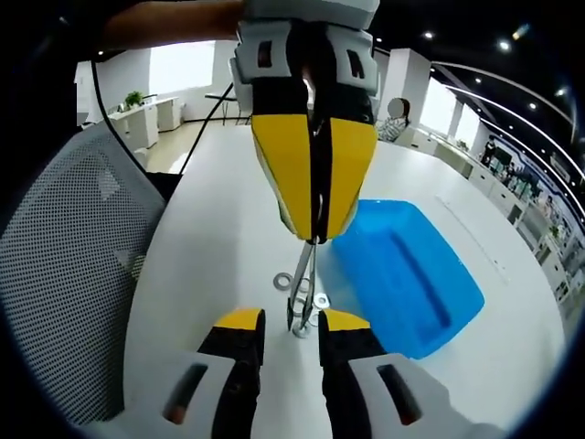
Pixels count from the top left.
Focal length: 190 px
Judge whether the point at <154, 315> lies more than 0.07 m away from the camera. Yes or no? yes
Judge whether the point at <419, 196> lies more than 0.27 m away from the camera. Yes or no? yes
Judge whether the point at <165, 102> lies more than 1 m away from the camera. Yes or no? yes
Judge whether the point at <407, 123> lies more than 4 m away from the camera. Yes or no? no
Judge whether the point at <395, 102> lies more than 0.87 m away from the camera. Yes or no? yes
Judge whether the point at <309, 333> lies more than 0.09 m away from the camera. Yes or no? yes
